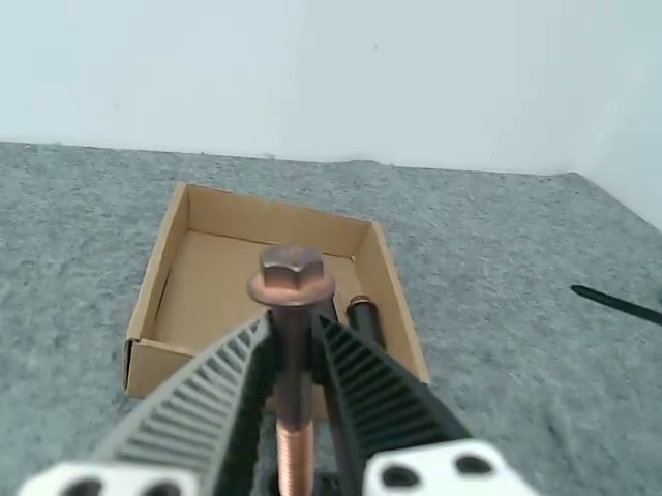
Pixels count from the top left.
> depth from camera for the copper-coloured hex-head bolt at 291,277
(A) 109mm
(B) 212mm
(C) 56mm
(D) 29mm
(A) 109mm
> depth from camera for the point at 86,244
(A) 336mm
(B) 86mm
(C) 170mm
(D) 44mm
(A) 336mm
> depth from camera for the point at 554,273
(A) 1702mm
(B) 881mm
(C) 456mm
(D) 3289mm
(C) 456mm
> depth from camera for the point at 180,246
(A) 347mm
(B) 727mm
(A) 347mm
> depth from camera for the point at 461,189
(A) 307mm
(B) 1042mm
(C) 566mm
(C) 566mm
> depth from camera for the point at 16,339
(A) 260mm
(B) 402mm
(A) 260mm
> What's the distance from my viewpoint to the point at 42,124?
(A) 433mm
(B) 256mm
(A) 433mm
